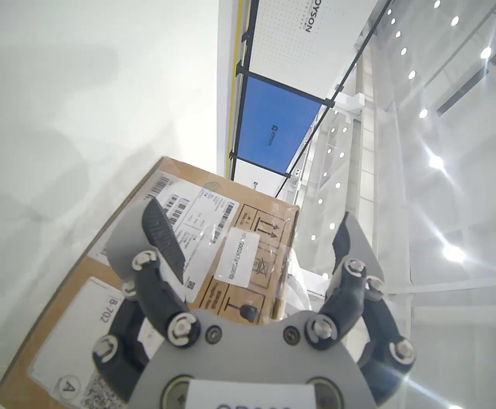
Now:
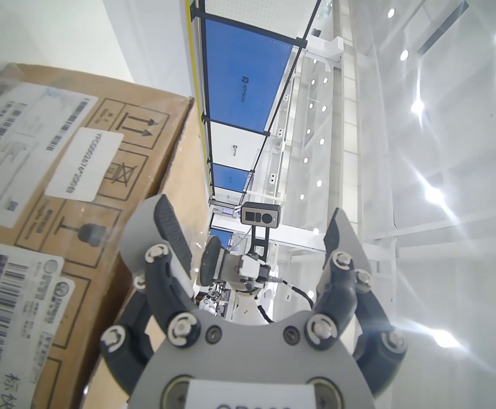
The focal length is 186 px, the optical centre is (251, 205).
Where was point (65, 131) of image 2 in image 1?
[221, 229]
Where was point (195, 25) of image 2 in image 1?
[238, 80]
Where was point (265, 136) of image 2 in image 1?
[285, 177]
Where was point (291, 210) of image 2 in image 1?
[301, 250]
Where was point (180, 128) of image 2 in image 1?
[292, 231]
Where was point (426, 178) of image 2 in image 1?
[445, 235]
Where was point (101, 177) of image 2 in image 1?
[250, 269]
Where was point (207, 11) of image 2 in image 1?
[250, 69]
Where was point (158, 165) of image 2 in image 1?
[284, 261]
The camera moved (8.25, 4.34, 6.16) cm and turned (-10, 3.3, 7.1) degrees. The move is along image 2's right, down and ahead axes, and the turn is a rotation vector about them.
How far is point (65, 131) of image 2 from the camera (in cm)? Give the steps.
In image 1: (221, 229)
Lens distortion: too large to triangulate
Depth ≈ 11.0 cm
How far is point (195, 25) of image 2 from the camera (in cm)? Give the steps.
In image 1: (238, 80)
Lens distortion: too large to triangulate
Depth ≈ 194.0 cm
